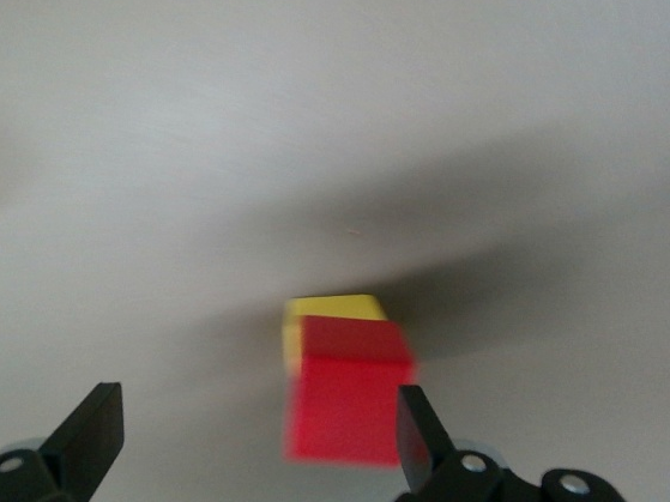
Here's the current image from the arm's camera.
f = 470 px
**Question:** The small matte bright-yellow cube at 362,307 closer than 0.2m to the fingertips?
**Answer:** yes

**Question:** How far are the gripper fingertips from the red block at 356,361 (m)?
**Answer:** Around 0.050m to the red block at 356,361.

